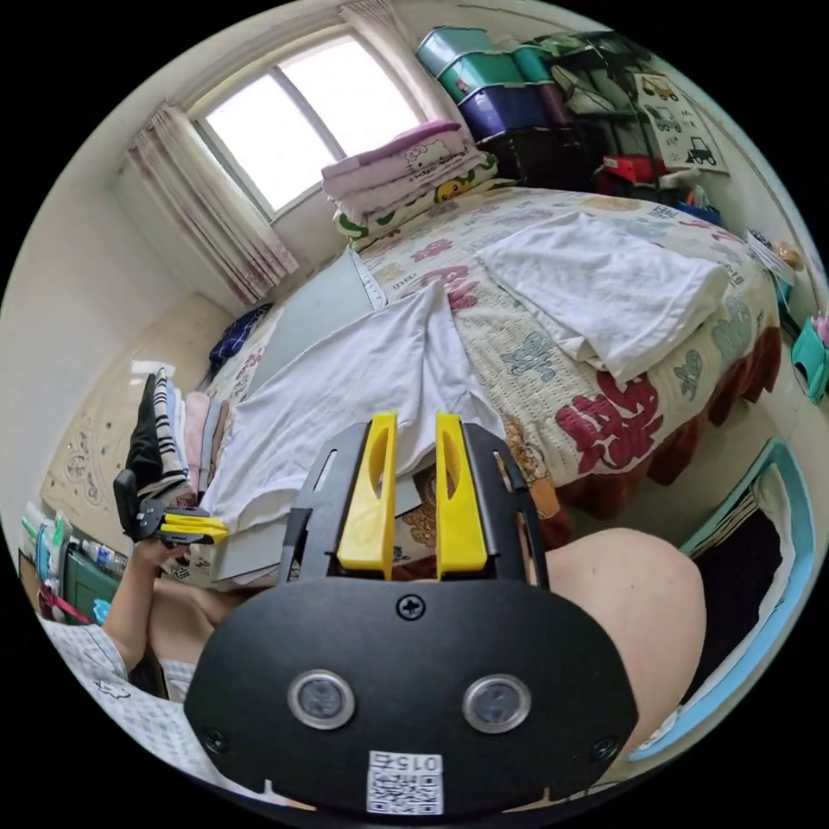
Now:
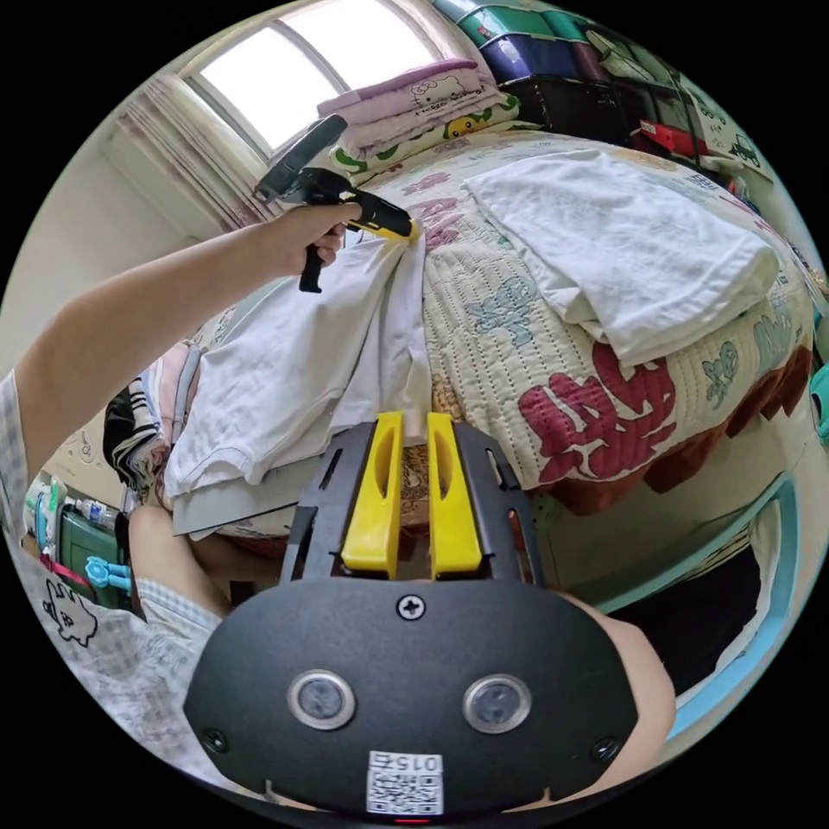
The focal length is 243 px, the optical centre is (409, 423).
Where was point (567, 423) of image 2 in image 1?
[590, 427]
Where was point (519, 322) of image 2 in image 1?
[543, 364]
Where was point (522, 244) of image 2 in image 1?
[535, 307]
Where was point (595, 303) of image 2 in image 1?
[594, 345]
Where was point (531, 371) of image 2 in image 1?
[559, 396]
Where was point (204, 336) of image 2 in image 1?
[219, 390]
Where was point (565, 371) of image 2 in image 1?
[581, 394]
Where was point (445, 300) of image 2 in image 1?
[485, 353]
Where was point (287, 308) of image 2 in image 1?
[332, 361]
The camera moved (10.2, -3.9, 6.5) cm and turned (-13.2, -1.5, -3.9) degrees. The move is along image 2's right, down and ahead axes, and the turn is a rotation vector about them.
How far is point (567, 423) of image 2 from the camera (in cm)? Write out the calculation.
Match in image 1: (590, 427)
Lens distortion: too large to triangulate
Depth by eye: about 19.0 cm
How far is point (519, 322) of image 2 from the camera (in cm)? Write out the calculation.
Match in image 1: (543, 364)
Lens distortion: too large to triangulate
Depth by eye: about 22.9 cm
